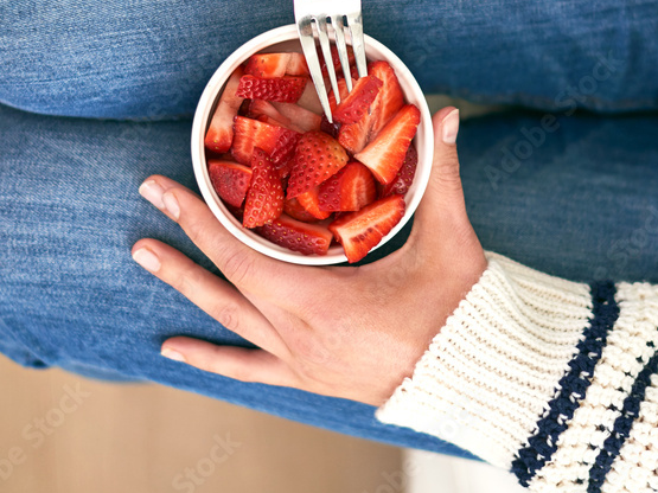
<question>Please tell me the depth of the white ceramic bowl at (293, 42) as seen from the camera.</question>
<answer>Roughly 46.0 cm.</answer>
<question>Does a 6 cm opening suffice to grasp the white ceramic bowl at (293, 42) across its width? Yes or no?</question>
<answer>No.</answer>
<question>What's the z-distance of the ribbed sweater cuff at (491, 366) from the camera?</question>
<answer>Roughly 45.8 cm.</answer>
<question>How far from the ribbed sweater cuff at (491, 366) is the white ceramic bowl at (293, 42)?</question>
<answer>Roughly 15.9 cm.</answer>
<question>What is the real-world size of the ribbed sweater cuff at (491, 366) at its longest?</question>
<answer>Roughly 8.4 cm.</answer>
